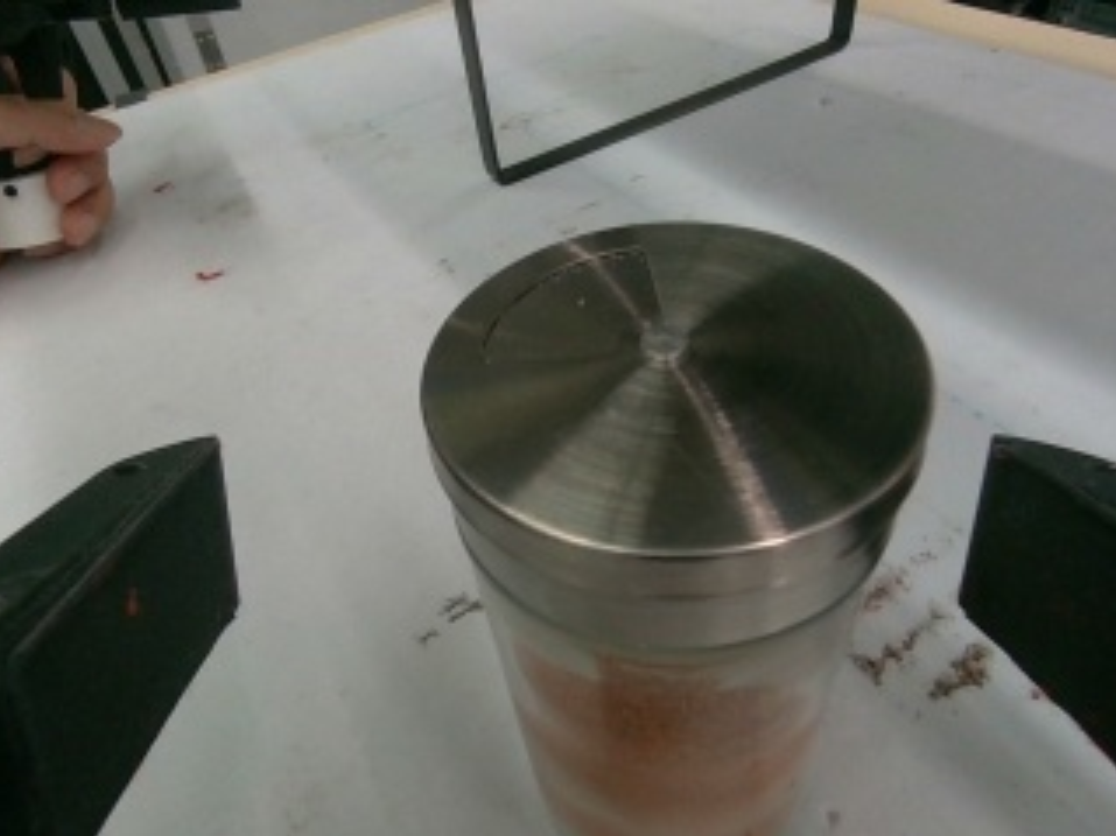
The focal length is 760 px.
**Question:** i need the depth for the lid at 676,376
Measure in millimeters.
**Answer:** about 72 millimeters

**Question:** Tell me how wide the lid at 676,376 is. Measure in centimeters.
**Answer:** about 4.4 centimeters

